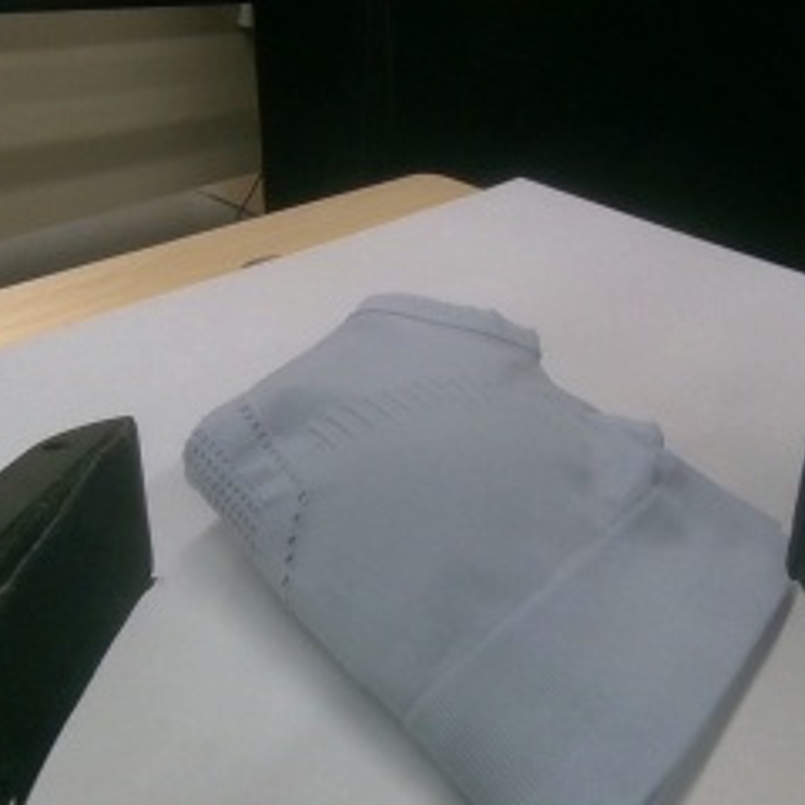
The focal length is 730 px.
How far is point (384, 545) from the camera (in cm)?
20.8
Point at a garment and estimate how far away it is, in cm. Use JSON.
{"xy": [531, 578], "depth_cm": 20.8}
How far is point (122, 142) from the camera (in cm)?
148.9
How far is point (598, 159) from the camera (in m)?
1.114
